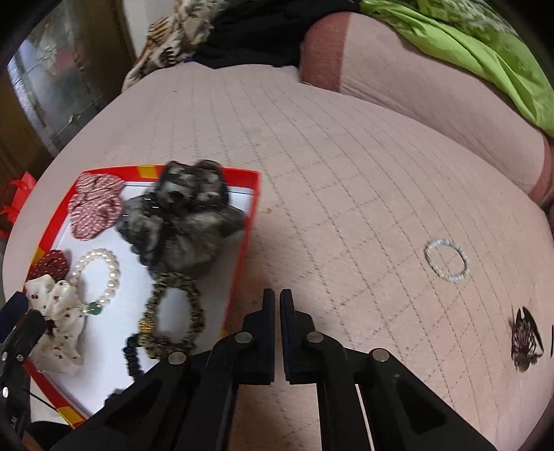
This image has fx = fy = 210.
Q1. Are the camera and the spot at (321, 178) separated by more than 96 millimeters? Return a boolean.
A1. true

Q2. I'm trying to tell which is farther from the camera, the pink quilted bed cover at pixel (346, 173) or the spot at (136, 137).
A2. the spot at (136, 137)

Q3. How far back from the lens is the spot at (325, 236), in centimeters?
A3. ~18.1 centimeters

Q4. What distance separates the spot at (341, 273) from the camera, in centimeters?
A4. ~16.5 centimeters

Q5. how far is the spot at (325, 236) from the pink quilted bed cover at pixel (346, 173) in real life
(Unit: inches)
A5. ~3.4 inches

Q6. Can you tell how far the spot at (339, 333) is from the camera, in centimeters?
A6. ~14.2 centimeters

